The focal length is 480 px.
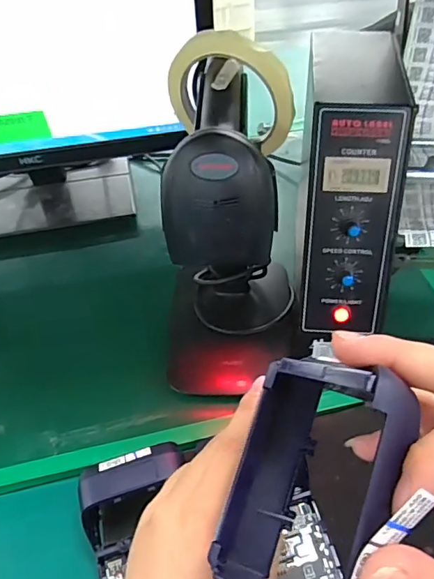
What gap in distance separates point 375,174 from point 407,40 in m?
0.13

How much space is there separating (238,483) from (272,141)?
289 mm

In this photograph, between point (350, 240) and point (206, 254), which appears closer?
point (206, 254)

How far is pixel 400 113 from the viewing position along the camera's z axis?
341 millimetres

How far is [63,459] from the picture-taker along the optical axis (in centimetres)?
41.2

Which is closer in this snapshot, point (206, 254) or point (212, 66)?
point (206, 254)

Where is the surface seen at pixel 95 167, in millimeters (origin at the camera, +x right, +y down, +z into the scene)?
(-165, -166, 693)

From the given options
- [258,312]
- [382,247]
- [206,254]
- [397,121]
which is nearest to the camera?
[206,254]

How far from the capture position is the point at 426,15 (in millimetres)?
391

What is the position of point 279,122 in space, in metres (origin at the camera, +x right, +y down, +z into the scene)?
(0.049, -0.127, 0.380)

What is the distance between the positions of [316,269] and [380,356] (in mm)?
249

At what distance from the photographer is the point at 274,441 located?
183 millimetres

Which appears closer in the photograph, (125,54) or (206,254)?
(206,254)

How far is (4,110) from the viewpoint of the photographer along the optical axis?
556 mm

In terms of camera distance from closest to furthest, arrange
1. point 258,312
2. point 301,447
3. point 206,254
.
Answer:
1. point 301,447
2. point 206,254
3. point 258,312

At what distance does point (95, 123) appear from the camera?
580 mm

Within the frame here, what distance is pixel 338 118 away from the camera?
0.35m

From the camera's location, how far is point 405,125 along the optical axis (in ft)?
1.12

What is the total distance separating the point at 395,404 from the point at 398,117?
0.889 ft

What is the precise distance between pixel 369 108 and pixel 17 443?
393mm

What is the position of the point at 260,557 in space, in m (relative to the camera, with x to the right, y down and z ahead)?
(0.016, 0.100, 0.170)

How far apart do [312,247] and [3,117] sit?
14.90 inches

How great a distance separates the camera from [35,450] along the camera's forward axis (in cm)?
41.6
